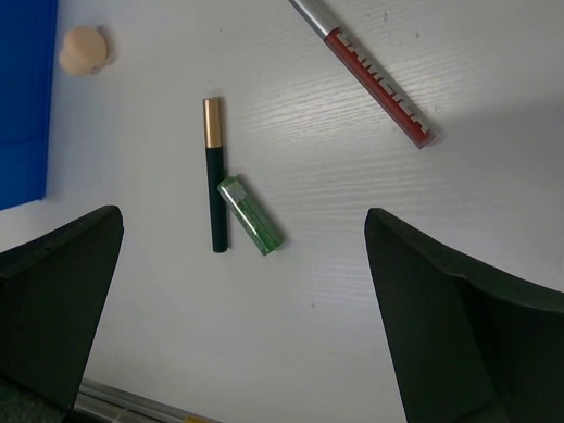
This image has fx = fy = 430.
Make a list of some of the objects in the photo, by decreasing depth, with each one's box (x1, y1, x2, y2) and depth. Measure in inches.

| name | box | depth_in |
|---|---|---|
| beige round object | [59, 49, 95, 76] | 15.9 |
| beige round object | [63, 26, 109, 71] | 15.5 |
| black plastic part | [205, 147, 228, 253] | 13.7 |
| black and gold tube | [203, 97, 227, 253] | 13.6 |
| green battery | [218, 176, 285, 256] | 13.0 |

